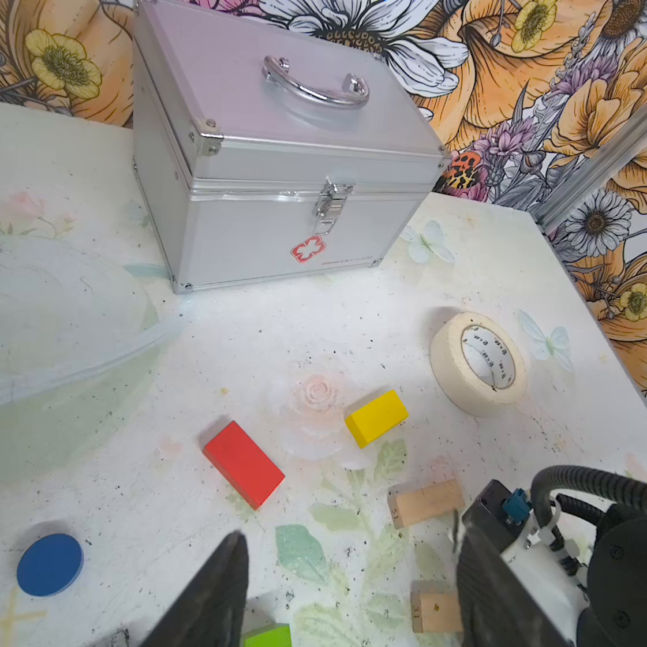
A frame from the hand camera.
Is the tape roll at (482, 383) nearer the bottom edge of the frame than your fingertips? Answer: no
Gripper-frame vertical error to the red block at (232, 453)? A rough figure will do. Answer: 13 cm down
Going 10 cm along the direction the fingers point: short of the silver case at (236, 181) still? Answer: yes
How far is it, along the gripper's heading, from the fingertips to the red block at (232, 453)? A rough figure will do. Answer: 17 cm
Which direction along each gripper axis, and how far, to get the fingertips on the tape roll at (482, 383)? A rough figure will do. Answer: 15 cm right, 15 cm down, 30 cm forward
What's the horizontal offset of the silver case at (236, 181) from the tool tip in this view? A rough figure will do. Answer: 8 cm left
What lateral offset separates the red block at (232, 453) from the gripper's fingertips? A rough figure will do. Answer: 9 cm left
